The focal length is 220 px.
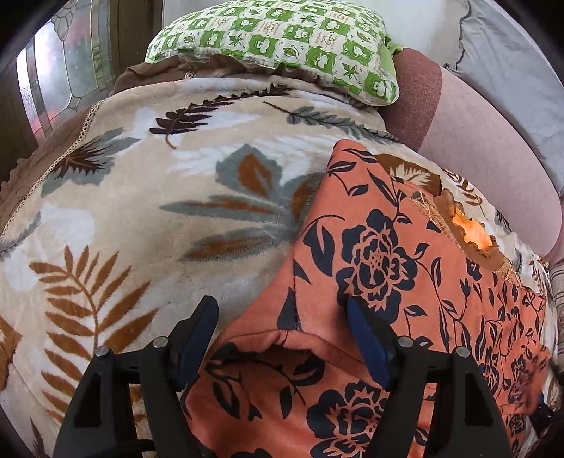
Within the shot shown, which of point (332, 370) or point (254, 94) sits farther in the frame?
point (254, 94)

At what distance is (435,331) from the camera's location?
12.1 cm

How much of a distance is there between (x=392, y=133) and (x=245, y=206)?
0.365 metres

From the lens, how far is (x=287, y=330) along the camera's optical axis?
9.5cm

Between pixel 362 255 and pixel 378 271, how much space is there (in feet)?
0.055

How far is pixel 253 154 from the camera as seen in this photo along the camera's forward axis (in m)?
0.201

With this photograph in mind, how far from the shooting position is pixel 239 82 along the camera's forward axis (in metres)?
0.242

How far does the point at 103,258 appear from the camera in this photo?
0.393 ft

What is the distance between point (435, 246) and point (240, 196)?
0.178 metres

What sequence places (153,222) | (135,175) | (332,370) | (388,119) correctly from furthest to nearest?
(388,119) → (135,175) → (153,222) → (332,370)

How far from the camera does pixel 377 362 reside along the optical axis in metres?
0.070

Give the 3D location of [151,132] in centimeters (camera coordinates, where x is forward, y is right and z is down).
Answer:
(20.7, -16.0, -13.6)

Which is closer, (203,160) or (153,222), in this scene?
(153,222)

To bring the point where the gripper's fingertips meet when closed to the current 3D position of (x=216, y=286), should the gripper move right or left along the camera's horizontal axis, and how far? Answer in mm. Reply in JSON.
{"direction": "left", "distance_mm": 40}

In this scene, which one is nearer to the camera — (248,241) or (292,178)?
(248,241)

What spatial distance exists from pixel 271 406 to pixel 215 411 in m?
0.031

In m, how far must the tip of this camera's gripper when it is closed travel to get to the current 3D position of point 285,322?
0.033

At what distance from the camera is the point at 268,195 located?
0.178m

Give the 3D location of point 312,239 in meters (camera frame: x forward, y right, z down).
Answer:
(0.123, 0.018, -0.002)

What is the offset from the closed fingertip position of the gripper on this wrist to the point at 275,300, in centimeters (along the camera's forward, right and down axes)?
(-2.7, -0.2, -0.6)

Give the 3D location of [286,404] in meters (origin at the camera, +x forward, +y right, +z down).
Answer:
(0.094, 0.003, 0.088)

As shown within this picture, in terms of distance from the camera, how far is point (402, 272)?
0.136 metres

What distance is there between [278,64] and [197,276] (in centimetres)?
31.7

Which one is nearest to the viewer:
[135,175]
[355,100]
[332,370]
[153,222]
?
[332,370]

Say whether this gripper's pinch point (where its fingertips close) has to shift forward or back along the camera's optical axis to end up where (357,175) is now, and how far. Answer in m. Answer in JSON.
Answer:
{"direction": "forward", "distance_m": 0.021}

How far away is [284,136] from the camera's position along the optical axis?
227 mm

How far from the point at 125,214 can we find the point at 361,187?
187 mm
